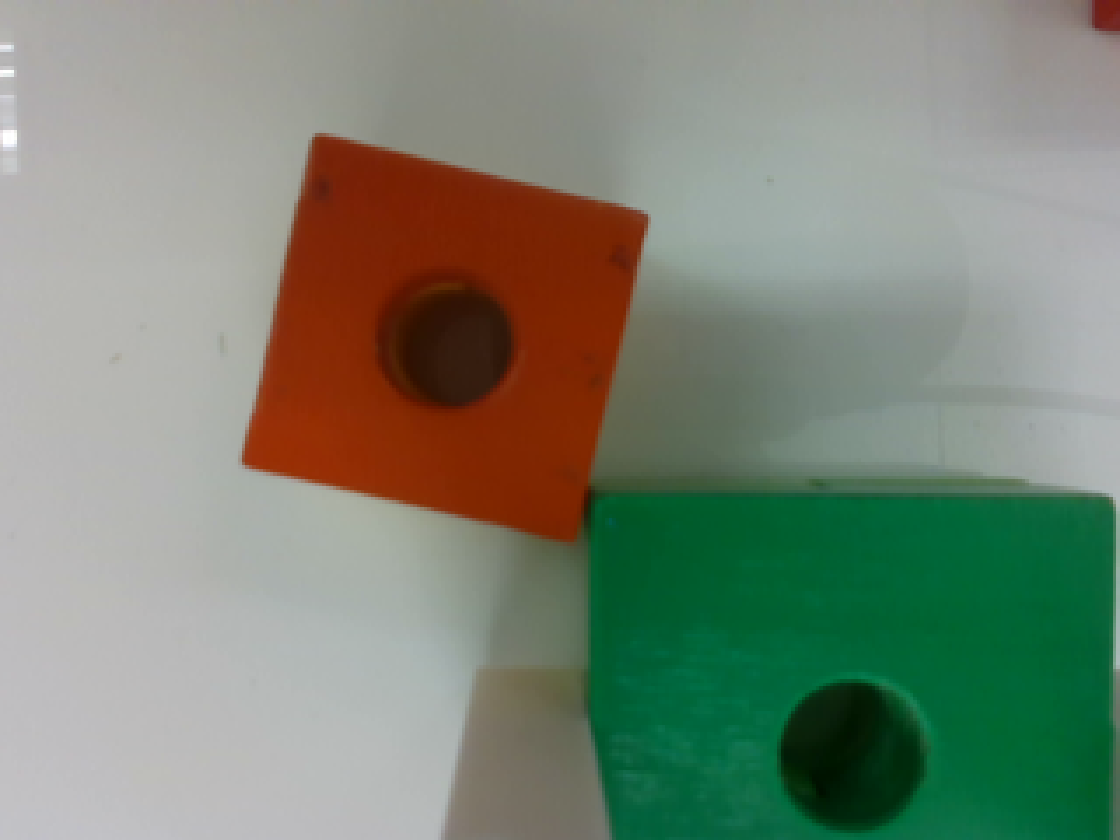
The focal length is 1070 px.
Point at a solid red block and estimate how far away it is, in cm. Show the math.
Location: (453, 306)
Edge pixels: (406, 503), (483, 176)
Size in the image = √((483 - 406)² + (503 - 176)²) = 336 px
Actual size ≈ 3.5 cm
Depth = focal length × actual size / size in the image = 1070 × 3.5 / 336 = 11.1 cm
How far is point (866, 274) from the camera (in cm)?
14.5
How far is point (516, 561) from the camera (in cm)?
14.5
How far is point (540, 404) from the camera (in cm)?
11.2
